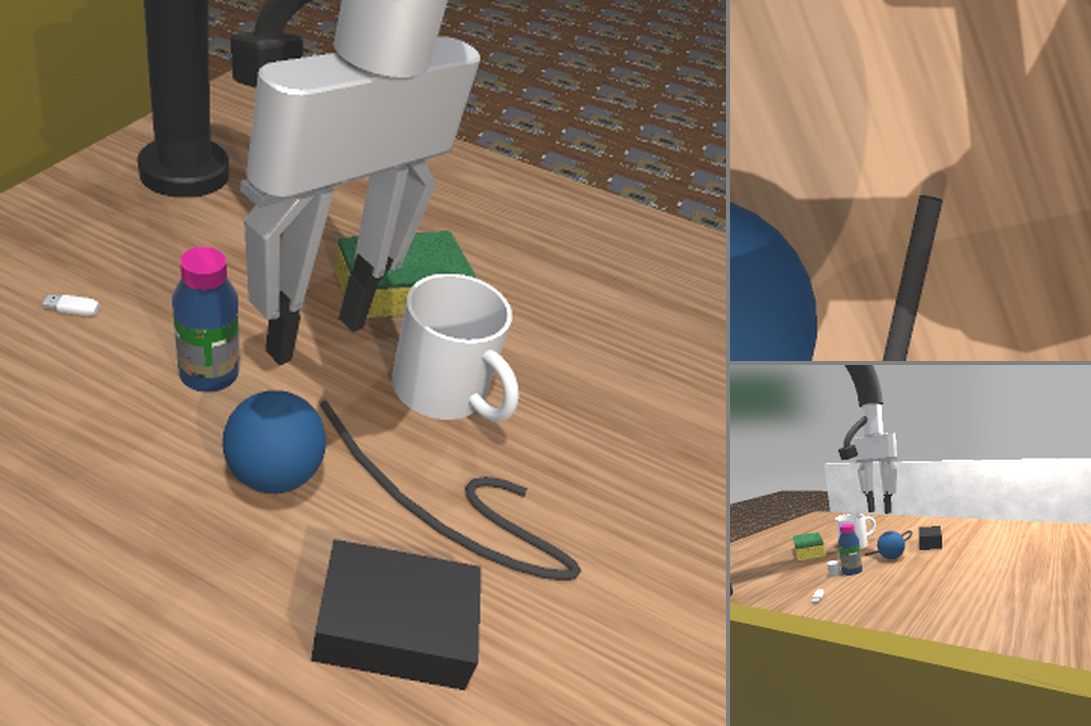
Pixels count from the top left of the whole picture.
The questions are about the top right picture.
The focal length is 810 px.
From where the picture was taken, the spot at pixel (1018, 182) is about 24.2 centimetres away.
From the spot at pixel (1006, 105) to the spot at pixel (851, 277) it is 6.6 centimetres.
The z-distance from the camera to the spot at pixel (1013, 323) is 24.8 centimetres.
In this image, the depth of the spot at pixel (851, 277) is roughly 24.1 centimetres.
